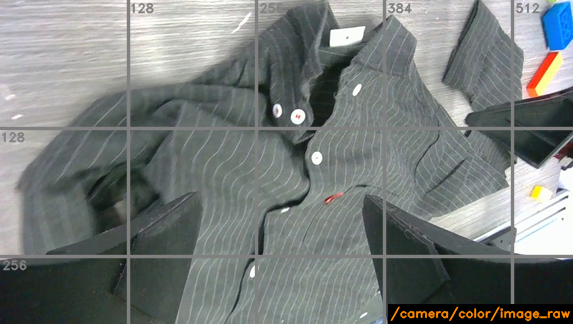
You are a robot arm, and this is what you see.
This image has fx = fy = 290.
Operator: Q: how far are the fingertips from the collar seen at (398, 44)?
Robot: 8.7 inches.
